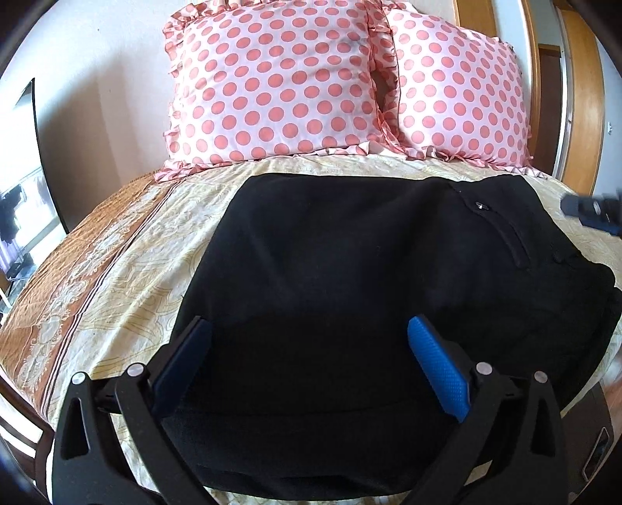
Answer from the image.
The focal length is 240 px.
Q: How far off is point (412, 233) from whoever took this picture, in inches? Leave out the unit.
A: 6.2
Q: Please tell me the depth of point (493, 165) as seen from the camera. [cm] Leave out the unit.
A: 40.2
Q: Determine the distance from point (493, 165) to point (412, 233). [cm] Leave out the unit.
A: 46.8
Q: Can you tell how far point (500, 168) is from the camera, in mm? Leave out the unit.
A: 389
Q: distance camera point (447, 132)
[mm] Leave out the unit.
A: 386
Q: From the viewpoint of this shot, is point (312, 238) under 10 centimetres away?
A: Nope
